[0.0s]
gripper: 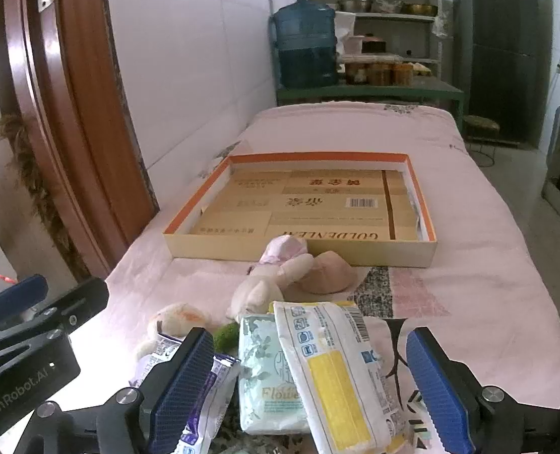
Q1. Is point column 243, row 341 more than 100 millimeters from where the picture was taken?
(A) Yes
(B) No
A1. (A) Yes

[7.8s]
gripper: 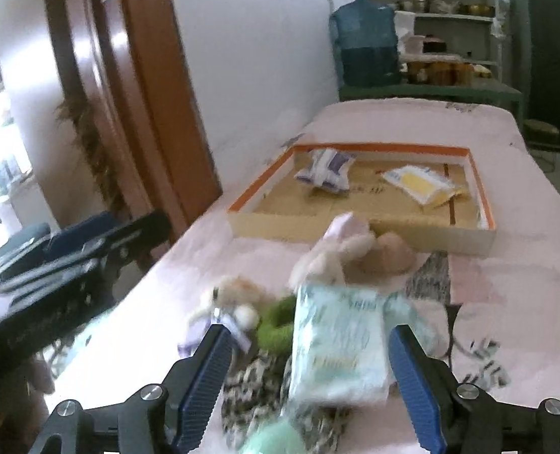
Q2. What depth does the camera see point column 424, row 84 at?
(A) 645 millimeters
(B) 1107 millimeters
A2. (B) 1107 millimeters

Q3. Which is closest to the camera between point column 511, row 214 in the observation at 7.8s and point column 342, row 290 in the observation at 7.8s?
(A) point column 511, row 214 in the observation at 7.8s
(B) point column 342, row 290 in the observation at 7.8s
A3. (B) point column 342, row 290 in the observation at 7.8s

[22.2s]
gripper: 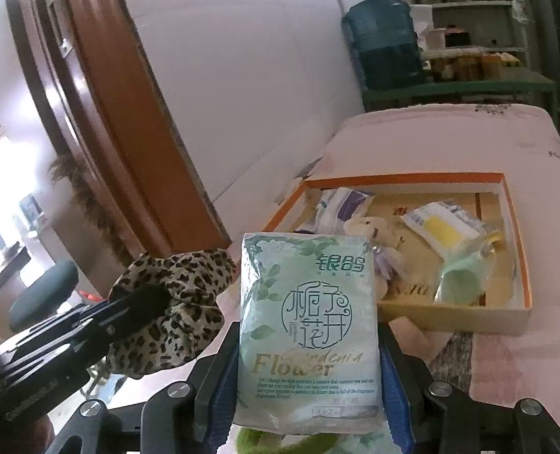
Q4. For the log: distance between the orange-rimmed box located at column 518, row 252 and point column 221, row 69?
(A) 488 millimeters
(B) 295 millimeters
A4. (A) 488 millimeters

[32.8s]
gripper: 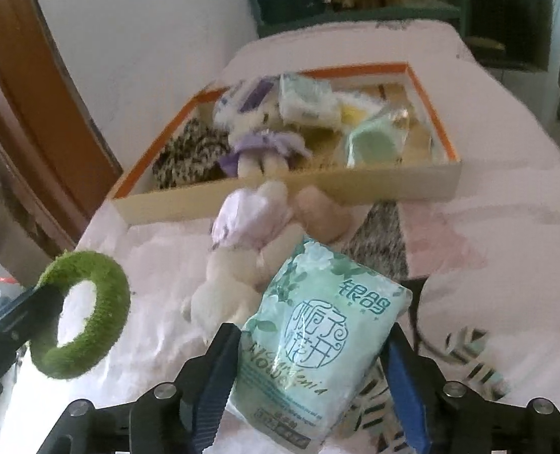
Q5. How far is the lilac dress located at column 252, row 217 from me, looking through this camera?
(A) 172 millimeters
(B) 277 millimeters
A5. (A) 172 millimeters

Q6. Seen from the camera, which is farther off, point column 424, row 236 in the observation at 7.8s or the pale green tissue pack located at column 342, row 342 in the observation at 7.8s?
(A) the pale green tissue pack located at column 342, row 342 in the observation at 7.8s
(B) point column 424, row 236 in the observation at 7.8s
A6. (B) point column 424, row 236 in the observation at 7.8s

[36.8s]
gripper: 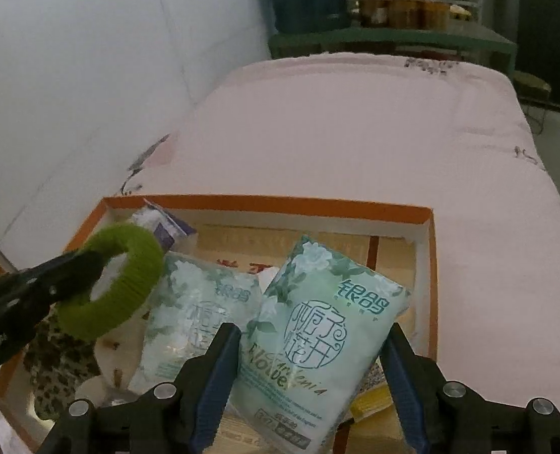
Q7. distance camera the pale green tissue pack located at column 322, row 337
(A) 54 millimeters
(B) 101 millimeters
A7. (B) 101 millimeters

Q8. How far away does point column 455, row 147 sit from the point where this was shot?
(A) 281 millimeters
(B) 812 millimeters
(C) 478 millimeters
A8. (A) 281 millimeters

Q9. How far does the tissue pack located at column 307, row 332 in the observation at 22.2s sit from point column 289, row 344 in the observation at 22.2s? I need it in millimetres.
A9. 7 millimeters

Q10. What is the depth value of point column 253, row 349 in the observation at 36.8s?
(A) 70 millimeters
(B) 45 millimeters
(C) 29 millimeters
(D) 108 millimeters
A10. (D) 108 millimeters

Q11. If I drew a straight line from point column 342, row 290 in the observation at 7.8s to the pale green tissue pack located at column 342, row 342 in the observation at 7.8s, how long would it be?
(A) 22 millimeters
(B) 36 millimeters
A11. (B) 36 millimeters

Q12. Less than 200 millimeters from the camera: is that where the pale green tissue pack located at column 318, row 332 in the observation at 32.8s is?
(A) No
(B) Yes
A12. (B) Yes

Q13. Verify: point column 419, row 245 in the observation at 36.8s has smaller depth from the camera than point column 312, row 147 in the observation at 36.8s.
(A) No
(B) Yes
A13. (B) Yes

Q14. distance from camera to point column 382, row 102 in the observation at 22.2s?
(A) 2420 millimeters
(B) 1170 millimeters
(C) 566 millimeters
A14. (B) 1170 millimeters

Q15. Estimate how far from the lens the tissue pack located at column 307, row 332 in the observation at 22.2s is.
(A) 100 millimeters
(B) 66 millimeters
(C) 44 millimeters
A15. (A) 100 millimeters

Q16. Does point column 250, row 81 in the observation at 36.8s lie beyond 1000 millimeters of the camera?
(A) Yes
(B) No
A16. (B) No

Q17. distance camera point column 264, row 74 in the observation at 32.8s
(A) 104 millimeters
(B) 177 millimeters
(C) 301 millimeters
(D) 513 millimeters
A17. (D) 513 millimeters

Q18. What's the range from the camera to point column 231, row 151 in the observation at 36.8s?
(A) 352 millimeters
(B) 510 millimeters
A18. (A) 352 millimeters

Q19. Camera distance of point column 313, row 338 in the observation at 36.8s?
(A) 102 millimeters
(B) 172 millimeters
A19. (A) 102 millimeters

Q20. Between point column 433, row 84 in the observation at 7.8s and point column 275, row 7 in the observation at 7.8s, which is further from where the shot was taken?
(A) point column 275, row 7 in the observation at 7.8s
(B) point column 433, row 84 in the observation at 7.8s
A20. (B) point column 433, row 84 in the observation at 7.8s

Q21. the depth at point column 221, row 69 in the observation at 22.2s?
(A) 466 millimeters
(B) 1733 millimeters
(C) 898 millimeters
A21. (A) 466 millimeters

